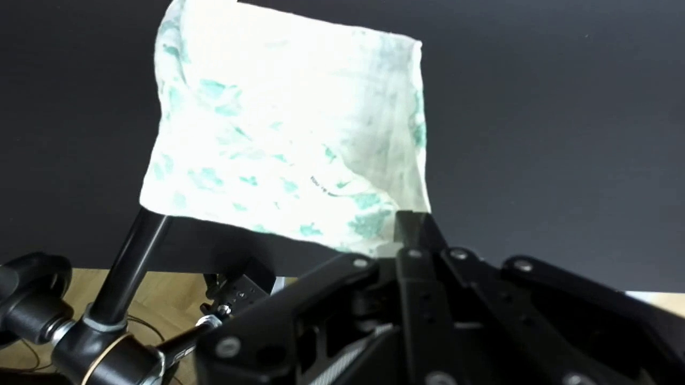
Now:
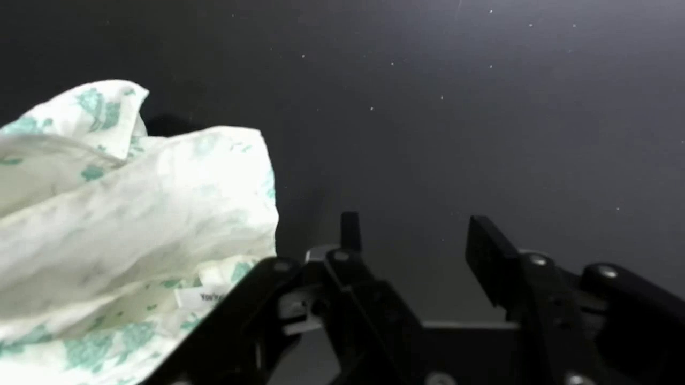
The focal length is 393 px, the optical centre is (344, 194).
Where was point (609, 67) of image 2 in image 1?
out of view
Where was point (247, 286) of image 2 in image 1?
on the gripper
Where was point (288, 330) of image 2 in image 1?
on the gripper
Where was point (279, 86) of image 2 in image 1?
out of view
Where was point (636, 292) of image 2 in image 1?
on the gripper
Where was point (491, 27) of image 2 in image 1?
out of view
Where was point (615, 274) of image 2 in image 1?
on the gripper
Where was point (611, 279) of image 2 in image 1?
on the gripper
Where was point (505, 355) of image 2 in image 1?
on the gripper
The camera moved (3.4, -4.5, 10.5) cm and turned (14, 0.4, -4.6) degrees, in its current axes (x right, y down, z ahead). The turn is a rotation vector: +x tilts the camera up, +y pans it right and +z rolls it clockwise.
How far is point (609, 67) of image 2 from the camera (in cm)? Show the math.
Same point in image 1: out of view, so can't triangulate
Depth by eye ~ 23.8 cm
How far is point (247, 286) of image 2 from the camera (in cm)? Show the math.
Same point in image 1: it moves with the camera, so can't triangulate
Depth by eye ~ 10.8 cm
